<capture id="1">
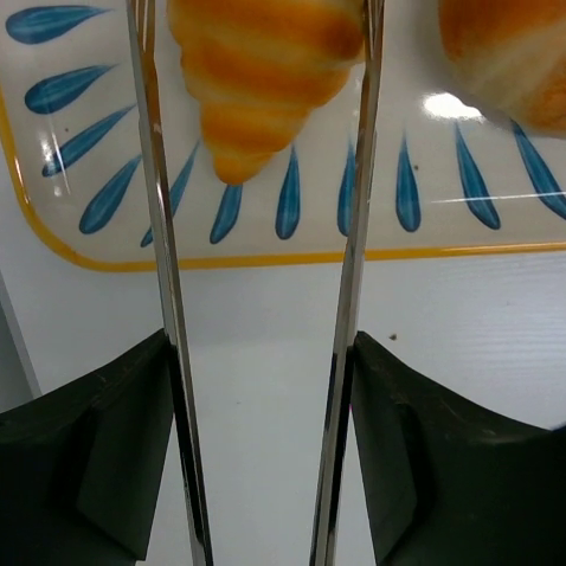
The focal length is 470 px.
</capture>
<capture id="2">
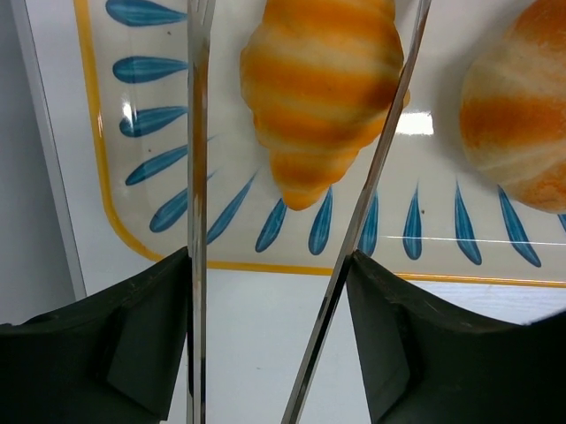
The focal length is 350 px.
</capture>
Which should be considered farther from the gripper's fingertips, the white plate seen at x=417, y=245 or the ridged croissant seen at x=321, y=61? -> The white plate.
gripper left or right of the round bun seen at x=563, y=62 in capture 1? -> Left.
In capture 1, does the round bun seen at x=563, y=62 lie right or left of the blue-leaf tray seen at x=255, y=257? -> Right.
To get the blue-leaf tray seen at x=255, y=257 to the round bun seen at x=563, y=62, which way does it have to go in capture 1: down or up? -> Up.
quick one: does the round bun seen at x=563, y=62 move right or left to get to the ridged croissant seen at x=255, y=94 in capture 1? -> Left.
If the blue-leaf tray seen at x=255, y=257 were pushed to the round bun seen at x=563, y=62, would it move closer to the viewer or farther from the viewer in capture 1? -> Closer.
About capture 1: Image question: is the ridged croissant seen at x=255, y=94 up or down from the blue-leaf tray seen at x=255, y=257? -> Up.
